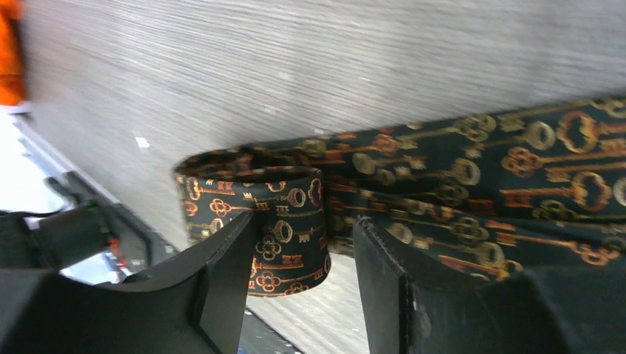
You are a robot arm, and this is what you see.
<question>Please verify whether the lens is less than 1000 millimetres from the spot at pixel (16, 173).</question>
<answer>yes</answer>
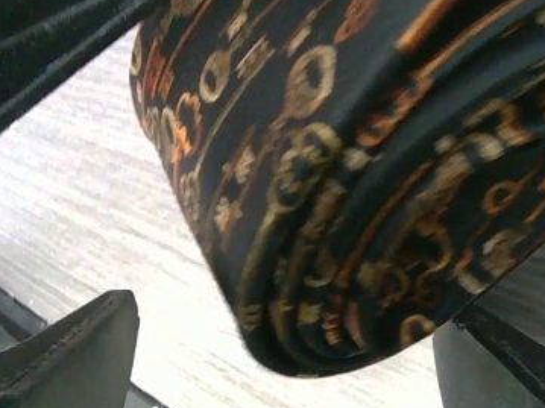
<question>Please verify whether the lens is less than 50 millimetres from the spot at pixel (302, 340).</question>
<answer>no</answer>
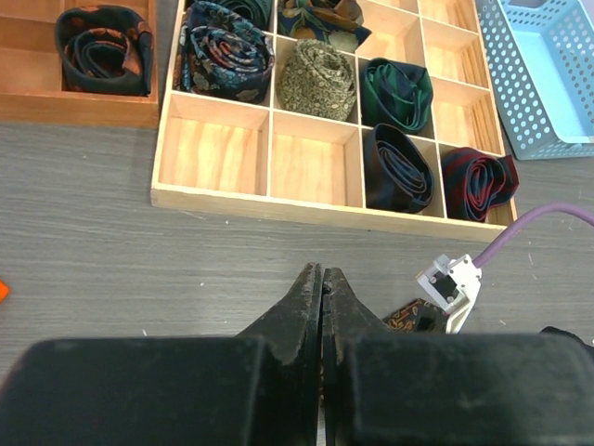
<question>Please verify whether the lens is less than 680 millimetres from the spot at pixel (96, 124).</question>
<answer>yes</answer>
